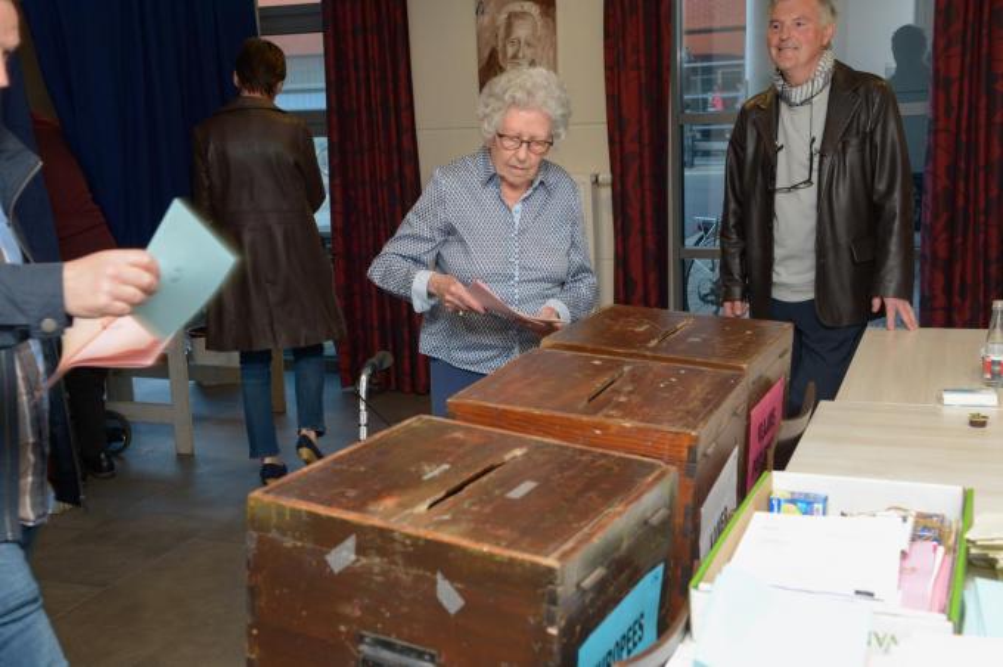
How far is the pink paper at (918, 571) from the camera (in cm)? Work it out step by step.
Opposite edges: (927, 541), (910, 609)
True size ~ 7.5 cm
Size in the image = sqrt((927 - 910)**2 + (609 - 541)**2) = 70 px
Focal length ~ 1040 px
Depth = focal length * true size / size in the image = 1040 * 7.5 / 70 = 111.4 cm
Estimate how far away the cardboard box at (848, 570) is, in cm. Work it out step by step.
Opposite edges: (695, 575), (966, 575)
True size ~ 32.9 cm
Size in the image = 966 - 695 = 271 px
Depth = focal length * true size / size in the image = 1040 * 32.9 / 271 = 126.3 cm
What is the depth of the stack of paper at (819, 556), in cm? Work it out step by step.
Opposite edges: (740, 541), (901, 561)
True size ~ 17.6 cm
Size in the image = sqrt((901 - 740)**2 + (561 - 541)**2) = 162 px
Depth = focal length * true size / size in the image = 1040 * 17.6 / 162 = 113.0 cm
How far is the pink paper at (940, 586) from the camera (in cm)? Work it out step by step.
Opposite edges: (947, 553), (936, 612)
True size ~ 6.4 cm
Size in the image = sqrt((947 - 936)**2 + (612 - 553)**2) = 60 px
Depth = focal length * true size / size in the image = 1040 * 6.4 / 60 = 110.9 cm
